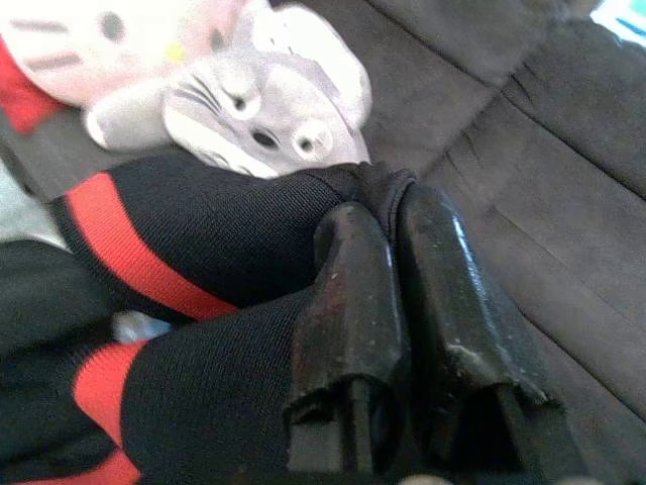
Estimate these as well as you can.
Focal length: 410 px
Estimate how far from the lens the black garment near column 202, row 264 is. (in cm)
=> Maybe 10.4cm.
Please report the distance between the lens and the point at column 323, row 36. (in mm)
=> Depth: 727mm.
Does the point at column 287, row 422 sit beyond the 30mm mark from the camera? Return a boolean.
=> True
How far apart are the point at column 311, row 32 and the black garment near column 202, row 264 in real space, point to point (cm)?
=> Roughly 72.8cm in a straight line.
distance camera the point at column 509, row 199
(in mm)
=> Estimated at 791mm.
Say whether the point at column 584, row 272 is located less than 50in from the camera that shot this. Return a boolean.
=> True
